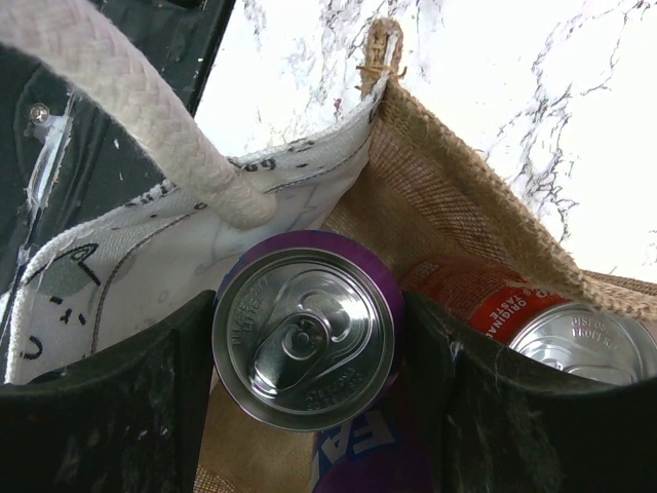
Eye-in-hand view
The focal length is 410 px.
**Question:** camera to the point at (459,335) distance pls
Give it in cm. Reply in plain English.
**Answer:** The distance from the camera to the point at (459,335) is 9.9 centimetres.

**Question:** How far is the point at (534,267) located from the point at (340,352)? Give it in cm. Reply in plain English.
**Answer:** The Euclidean distance from the point at (534,267) to the point at (340,352) measures 5.5 centimetres.

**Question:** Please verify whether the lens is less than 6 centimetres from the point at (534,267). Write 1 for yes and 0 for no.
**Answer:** 0

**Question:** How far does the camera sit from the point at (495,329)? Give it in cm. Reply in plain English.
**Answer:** In camera coordinates, the point at (495,329) has a depth of 11.6 centimetres.

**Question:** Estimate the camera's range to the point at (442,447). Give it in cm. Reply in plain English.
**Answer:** Seen from the camera, the point at (442,447) lies at a depth of 9.3 centimetres.

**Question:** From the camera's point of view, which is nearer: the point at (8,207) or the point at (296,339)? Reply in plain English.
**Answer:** Of the point at (8,207) and the point at (296,339), the one in front from the camera's view is the point at (296,339).

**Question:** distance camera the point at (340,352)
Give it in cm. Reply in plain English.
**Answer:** The point at (340,352) sits 11.5 centimetres from the camera.

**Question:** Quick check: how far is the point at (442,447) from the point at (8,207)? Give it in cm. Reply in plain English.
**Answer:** The point at (8,207) lies at a distance from the point at (442,447) of about 26.2 centimetres.

